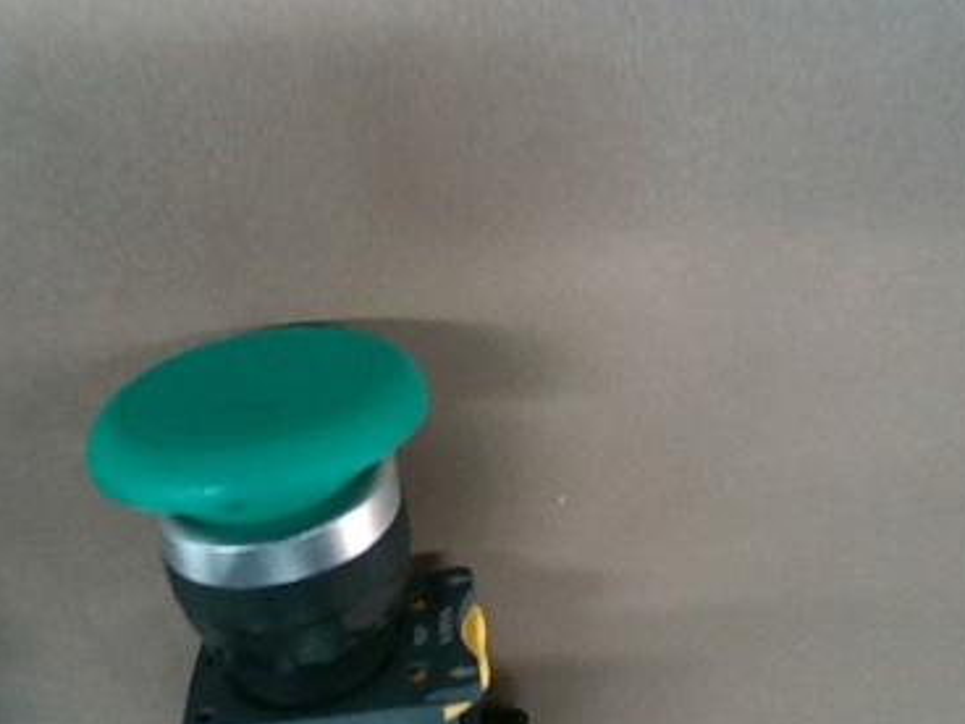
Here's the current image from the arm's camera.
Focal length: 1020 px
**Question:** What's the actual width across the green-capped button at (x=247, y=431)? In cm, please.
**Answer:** 3.8cm.

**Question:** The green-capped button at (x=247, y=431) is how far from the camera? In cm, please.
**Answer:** 11.3cm.

